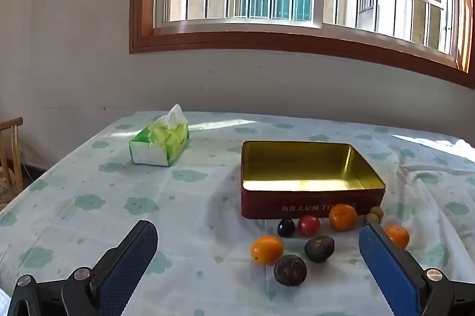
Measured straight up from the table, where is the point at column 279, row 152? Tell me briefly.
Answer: Its height is 2.3 cm.
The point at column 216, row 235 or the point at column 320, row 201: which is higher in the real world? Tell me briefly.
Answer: The point at column 320, row 201 is higher.
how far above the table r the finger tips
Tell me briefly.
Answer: The drop is 15.6 cm.
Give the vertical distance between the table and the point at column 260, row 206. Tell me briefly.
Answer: Its height is 2.0 cm.
